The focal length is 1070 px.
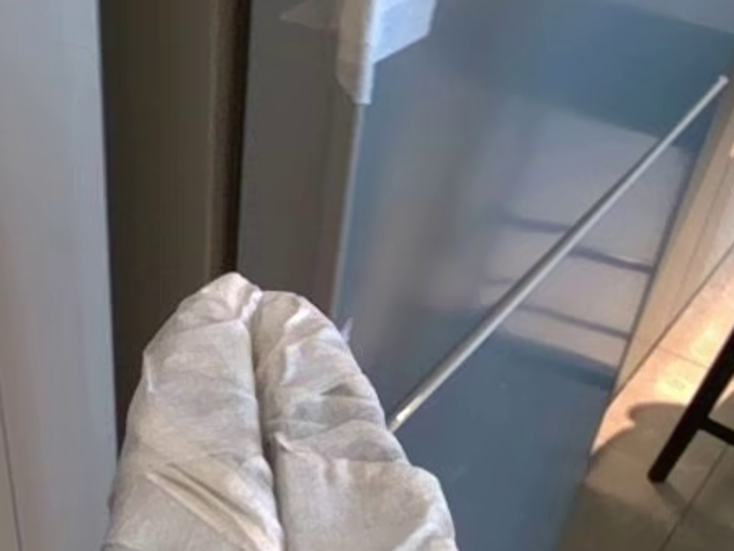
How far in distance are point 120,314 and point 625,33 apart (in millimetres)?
319

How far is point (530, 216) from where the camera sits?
624 mm

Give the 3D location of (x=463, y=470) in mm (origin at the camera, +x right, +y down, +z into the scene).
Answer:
(61, 128, 728)

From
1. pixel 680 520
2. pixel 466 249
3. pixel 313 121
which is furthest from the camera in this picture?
pixel 680 520

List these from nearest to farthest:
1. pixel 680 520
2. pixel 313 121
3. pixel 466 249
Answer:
1. pixel 313 121
2. pixel 466 249
3. pixel 680 520

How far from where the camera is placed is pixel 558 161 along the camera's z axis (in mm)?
628

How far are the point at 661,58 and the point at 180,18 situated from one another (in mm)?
404

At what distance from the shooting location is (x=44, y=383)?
435 mm

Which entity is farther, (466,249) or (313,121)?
(466,249)

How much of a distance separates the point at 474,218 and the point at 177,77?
0.18m

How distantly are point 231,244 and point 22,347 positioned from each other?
105 mm

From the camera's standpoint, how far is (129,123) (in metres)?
0.44

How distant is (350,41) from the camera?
1.227ft

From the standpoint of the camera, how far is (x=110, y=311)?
45.7 cm

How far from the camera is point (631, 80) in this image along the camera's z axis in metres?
0.69

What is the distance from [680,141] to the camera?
2.931ft

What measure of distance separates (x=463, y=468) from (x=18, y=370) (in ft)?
1.26

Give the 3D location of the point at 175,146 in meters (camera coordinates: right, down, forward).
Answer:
(-0.080, -0.054, 0.443)

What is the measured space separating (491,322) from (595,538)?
3.575ft

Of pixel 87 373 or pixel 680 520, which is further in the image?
pixel 680 520

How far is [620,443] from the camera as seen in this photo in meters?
1.81

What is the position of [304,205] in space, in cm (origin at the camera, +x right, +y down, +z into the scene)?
(-2.6, -2.7, 41.9)
